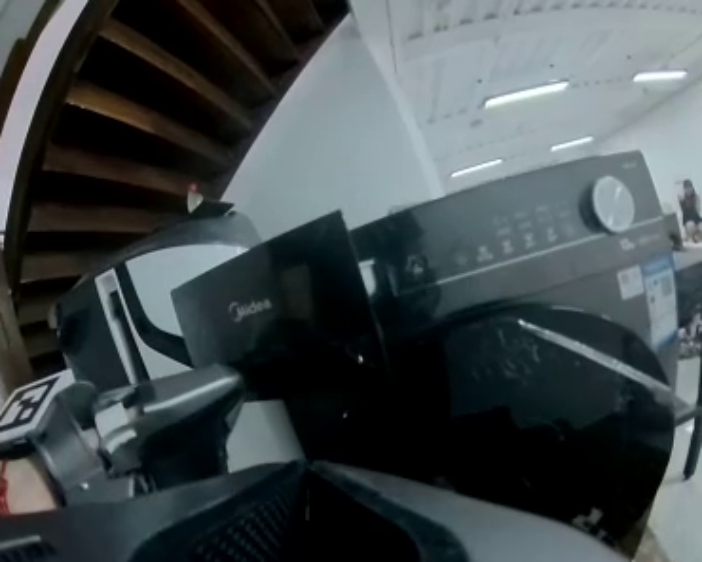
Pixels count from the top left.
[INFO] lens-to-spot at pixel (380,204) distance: 181 cm.
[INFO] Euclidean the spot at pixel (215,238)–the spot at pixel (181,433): 57 cm.
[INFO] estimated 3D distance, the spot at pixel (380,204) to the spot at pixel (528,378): 165 cm.
